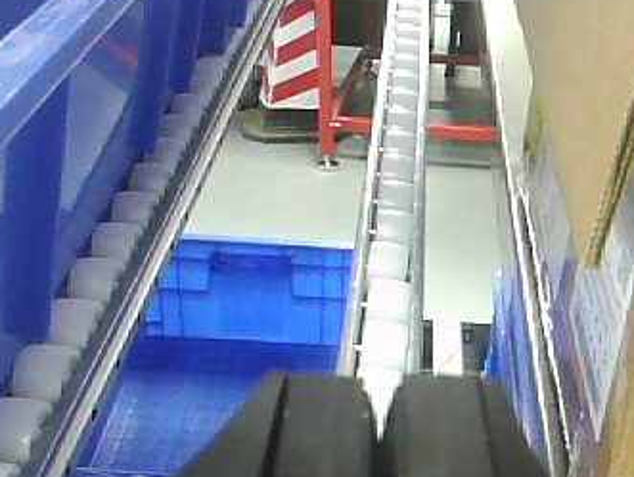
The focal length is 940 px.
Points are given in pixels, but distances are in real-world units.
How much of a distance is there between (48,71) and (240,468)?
0.829ft

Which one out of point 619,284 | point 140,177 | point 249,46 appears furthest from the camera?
point 249,46

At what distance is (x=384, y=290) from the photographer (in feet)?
1.59

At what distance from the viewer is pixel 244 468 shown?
0.305 ft

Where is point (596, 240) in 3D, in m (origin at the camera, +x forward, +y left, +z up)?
(0.273, -0.082, 0.000)

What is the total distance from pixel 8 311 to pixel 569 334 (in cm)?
21.7

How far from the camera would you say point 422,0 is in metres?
0.83

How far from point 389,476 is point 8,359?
333mm

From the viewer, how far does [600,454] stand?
28.7 cm

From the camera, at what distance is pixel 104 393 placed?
442mm

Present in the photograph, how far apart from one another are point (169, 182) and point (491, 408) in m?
0.48

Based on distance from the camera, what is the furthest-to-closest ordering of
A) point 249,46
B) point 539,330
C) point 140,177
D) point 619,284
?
point 249,46 > point 140,177 > point 539,330 > point 619,284

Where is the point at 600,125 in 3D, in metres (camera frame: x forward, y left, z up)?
(0.271, -0.083, 0.033)

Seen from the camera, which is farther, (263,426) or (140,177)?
(140,177)

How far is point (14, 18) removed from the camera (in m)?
0.68

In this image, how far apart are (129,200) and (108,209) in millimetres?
13

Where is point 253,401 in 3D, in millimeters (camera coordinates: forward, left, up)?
(107, 7, -18)

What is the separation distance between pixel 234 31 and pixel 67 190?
13.81 inches

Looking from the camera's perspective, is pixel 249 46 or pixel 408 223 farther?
pixel 249 46

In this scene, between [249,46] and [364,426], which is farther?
[249,46]

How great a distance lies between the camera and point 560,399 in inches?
14.17

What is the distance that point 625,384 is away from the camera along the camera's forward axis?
266 millimetres

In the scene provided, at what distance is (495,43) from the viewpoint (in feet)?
2.22
